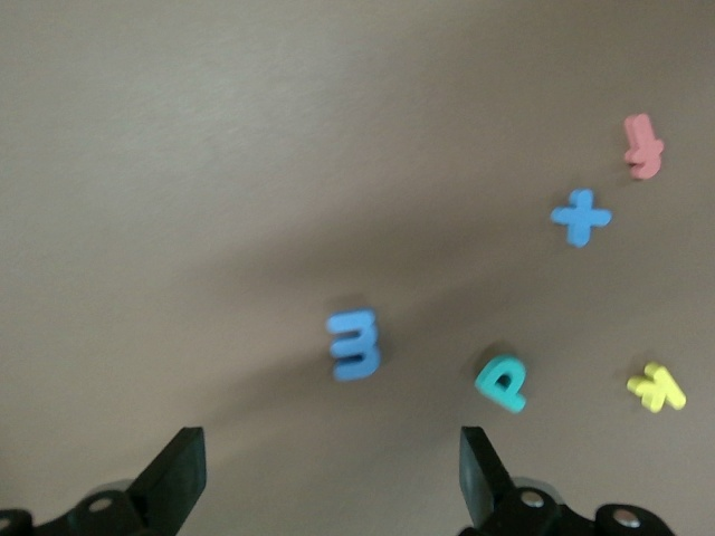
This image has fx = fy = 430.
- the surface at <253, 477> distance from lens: 24.5 centimetres
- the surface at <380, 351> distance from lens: 23.8 centimetres
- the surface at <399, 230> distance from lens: 22.6 centimetres
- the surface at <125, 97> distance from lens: 19.9 centimetres
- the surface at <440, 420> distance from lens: 25.1 centimetres
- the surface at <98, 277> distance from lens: 21.3 centimetres
